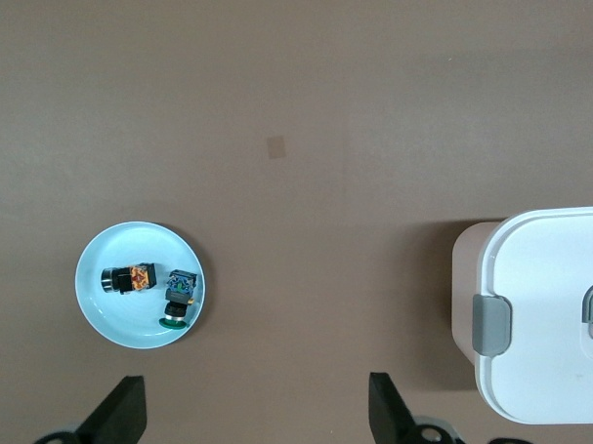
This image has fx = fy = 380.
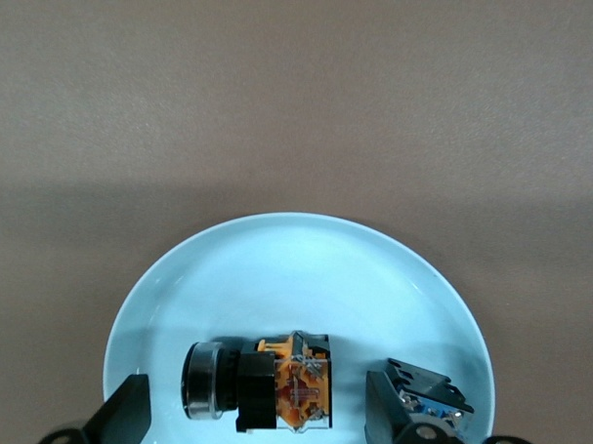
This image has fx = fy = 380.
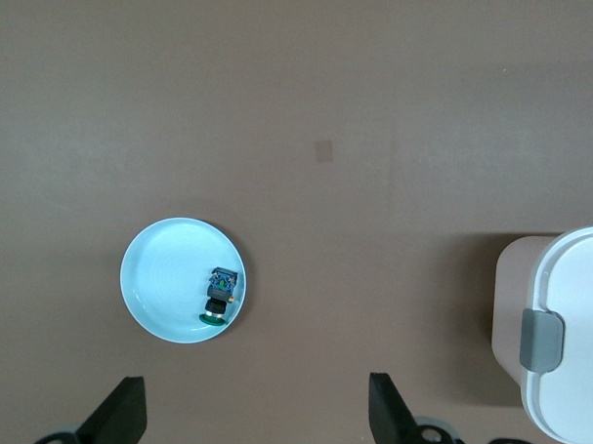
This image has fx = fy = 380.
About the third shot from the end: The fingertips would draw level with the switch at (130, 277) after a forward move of 0.35 meters.
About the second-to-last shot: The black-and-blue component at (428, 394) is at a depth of 0.17 meters.
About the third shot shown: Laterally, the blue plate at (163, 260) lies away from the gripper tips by 0.17 meters to the left.
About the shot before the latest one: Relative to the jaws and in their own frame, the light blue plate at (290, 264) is 0.01 meters to the right, 0.05 meters up and 0.02 meters forward.
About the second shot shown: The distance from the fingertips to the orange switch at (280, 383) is 0.01 meters.
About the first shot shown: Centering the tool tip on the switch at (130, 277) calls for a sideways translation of 0.20 meters to the left.
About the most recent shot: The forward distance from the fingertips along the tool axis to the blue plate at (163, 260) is 0.39 meters.
